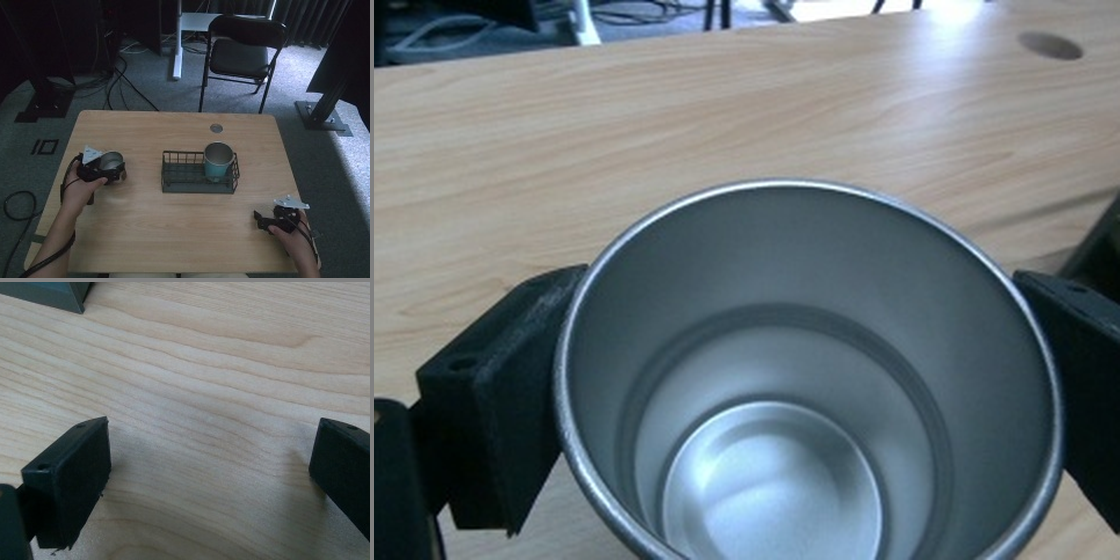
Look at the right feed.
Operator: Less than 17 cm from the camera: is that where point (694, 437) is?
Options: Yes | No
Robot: Yes
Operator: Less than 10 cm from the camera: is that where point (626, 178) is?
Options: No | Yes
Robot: No
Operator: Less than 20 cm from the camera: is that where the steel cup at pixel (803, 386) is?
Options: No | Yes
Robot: Yes
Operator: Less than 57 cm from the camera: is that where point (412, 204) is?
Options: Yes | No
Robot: Yes
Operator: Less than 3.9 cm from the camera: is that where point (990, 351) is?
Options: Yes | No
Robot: No
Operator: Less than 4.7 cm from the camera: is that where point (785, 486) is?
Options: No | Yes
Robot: No
